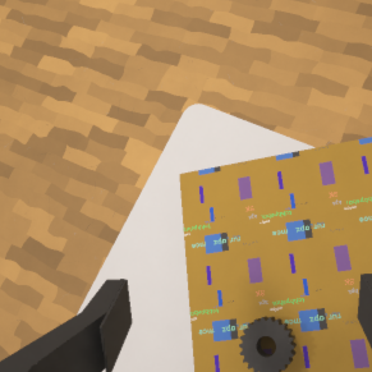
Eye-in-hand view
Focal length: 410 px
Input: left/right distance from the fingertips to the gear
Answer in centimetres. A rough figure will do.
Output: Right by 1 cm.
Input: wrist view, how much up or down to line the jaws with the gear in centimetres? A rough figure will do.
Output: Down by 8 cm.
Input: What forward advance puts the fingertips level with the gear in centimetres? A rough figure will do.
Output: 6 cm.
